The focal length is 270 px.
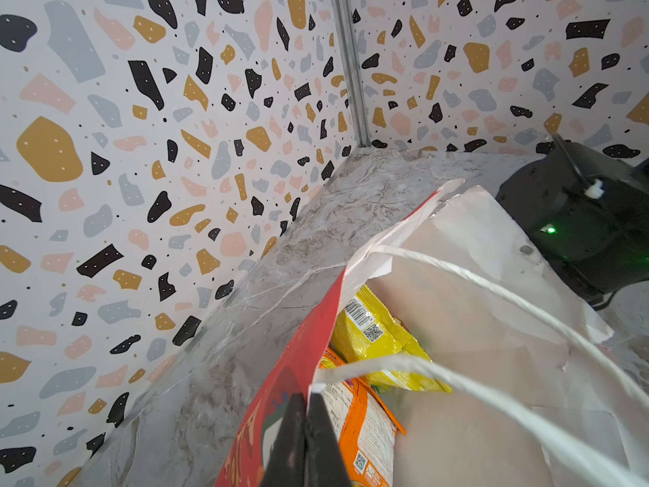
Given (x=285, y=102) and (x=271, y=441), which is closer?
(x=271, y=441)

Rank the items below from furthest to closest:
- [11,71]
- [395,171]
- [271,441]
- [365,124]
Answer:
[365,124]
[395,171]
[11,71]
[271,441]

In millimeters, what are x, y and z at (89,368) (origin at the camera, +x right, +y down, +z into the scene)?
(-352, 175, 381)

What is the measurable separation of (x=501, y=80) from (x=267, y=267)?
22.72 inches

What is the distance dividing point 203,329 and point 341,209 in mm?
369

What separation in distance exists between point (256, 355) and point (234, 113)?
39.5 cm

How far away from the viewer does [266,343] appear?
439 millimetres

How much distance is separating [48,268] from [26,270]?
1.9 cm

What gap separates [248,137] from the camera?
0.522 metres

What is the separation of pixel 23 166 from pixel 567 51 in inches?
31.63

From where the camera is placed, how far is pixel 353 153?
771 millimetres

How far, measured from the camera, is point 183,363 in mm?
451

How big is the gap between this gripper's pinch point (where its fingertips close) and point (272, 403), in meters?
0.023

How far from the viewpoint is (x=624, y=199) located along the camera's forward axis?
18.2 centimetres

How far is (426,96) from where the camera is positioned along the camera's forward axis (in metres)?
0.652

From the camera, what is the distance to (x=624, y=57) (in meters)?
0.464

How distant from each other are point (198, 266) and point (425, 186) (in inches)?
19.21

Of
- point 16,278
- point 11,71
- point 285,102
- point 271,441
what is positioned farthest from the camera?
point 285,102

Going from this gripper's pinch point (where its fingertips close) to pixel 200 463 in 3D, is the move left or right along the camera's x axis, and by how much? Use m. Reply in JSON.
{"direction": "left", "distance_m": 0.159}

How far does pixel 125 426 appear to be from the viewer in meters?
0.399

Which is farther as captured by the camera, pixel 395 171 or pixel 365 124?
pixel 365 124

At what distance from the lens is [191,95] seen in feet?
1.385

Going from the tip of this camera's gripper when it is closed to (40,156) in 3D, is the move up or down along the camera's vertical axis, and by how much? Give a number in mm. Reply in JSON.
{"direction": "up", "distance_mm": 149}

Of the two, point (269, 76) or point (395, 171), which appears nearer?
point (269, 76)

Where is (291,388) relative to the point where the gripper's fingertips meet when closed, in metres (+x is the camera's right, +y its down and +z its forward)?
(-0.008, -0.004, 0.005)

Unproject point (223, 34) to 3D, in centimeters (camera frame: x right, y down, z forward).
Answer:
(-16.4, -31.4, 44.1)

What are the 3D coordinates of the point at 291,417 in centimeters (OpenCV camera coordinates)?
(-1.0, 4.8, 7.8)
